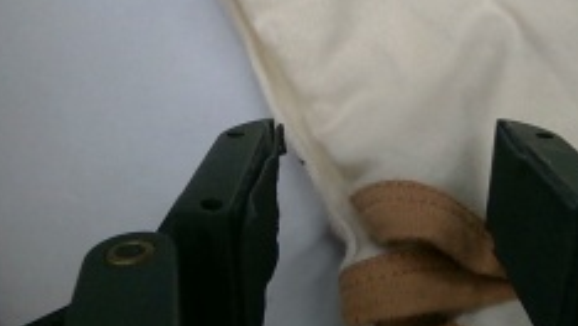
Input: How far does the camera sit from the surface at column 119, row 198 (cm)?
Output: 13.2cm
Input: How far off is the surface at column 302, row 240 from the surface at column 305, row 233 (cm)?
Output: 0.2cm
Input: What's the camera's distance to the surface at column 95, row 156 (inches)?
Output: 5.4in
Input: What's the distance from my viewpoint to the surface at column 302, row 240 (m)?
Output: 0.117m
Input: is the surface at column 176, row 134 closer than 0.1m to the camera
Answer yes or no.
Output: No
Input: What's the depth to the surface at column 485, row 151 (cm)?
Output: 10.6cm
